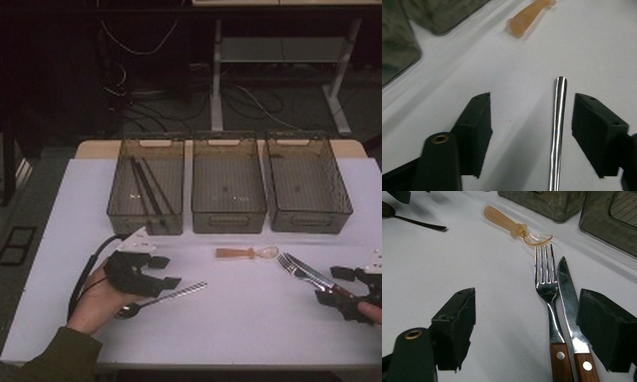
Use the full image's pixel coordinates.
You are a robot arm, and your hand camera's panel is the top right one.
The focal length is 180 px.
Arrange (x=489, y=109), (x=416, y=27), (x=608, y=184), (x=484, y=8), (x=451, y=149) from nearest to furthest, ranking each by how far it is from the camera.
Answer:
(x=451, y=149), (x=489, y=109), (x=608, y=184), (x=416, y=27), (x=484, y=8)

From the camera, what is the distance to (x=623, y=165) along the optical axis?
2.64 inches

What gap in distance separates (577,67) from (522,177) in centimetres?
11.5

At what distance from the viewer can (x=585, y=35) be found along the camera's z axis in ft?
0.65

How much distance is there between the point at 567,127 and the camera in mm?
142

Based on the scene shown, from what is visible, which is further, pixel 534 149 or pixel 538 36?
pixel 538 36

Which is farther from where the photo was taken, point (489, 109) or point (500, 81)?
point (500, 81)

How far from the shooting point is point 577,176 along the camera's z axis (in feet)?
0.41

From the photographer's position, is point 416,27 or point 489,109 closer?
point 489,109

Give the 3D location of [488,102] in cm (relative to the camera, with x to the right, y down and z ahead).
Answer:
(-1.1, 0.4, 9.6)

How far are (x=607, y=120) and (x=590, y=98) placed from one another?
22mm

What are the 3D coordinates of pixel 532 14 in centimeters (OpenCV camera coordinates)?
(2.5, -8.7, 19.3)

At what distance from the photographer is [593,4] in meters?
0.23

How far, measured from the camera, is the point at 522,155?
129 mm

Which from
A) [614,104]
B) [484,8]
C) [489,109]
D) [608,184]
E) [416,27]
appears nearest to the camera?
[489,109]

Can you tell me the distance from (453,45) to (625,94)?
16.8 centimetres

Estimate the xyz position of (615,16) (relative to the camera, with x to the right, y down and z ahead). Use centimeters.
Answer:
(13.7, -10.2, 22.4)

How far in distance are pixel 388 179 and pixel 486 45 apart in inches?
5.60

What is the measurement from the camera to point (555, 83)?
163mm

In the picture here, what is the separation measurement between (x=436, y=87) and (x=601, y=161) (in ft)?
0.42

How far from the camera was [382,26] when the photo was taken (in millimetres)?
119

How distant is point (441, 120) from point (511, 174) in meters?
0.07

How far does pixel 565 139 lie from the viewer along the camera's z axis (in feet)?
0.45
